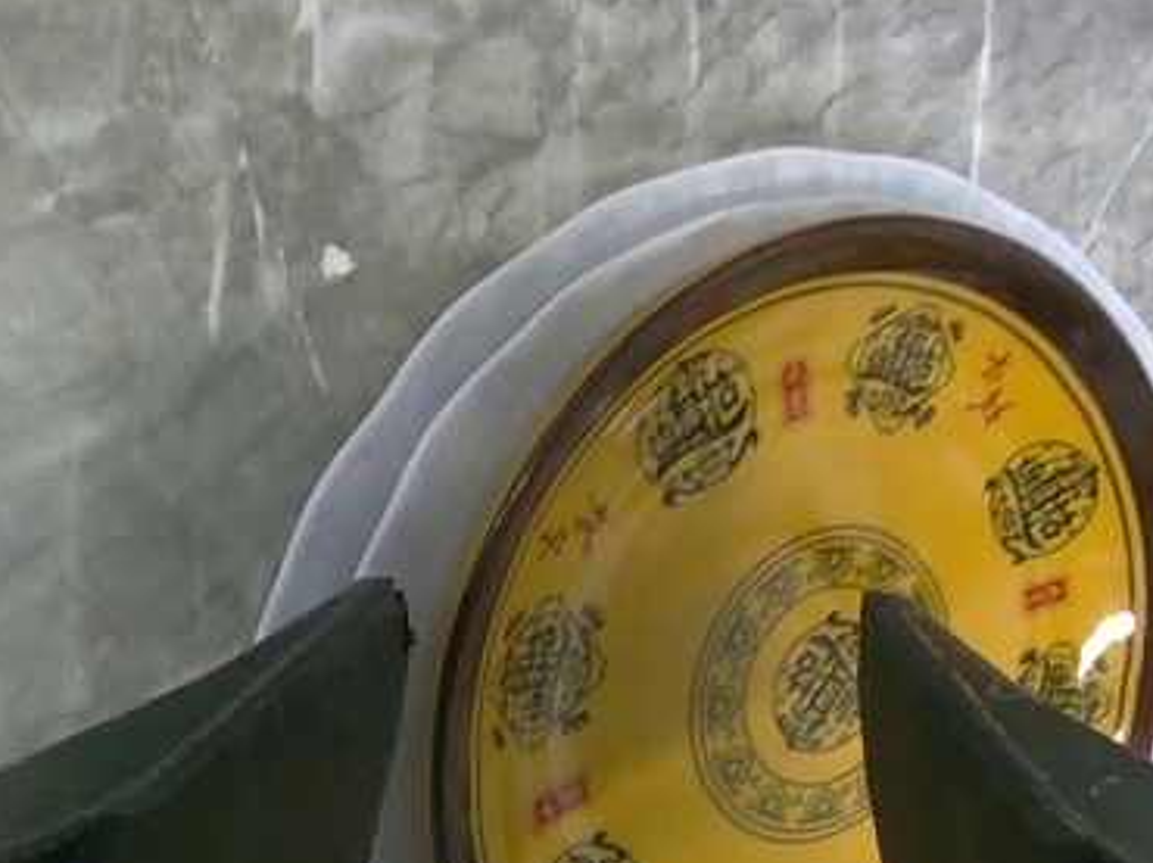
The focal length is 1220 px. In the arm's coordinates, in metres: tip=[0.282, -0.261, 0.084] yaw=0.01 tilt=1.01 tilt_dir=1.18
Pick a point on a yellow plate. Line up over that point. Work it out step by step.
Yellow plate: pixel (880, 406)
Going straight down, the gripper lands at: (543, 597)
Offset right in the image: about 0.060 m
Offset up in the image: about 0.029 m
Image right, in the arm's axes = (cos(yaw), sin(yaw)) = (cos(0.01), sin(0.01)) = (1.000, 0.010)
Image up, in the arm's axes = (-sin(yaw), cos(yaw)) = (-0.010, 1.000)
Move = offset right * image right + offset up * image up = 0.060 * (1.000, 0.010) + 0.029 * (-0.010, 1.000) = (0.060, 0.030) m
Target = tip + move = (0.282, -0.261) + (0.060, 0.030) = (0.342, -0.231) m
Length of the move = sqrt(0.060^2 + 0.030^2) = 0.067 m
Already lined up (within 0.02 m)? 0.067 >= 0.02, so no
